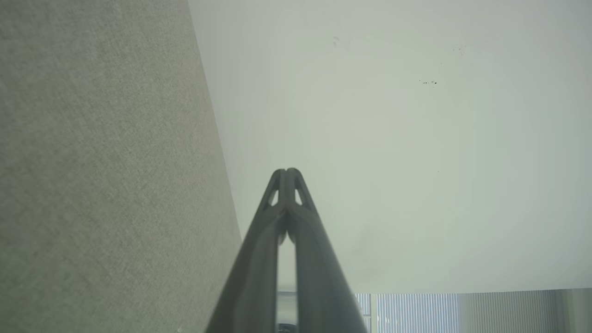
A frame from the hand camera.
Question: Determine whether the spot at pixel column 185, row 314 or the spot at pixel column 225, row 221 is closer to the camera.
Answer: spot at pixel column 185, row 314

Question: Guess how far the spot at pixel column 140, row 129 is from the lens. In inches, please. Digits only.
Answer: 7.7

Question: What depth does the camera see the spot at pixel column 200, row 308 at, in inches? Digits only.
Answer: 12.5

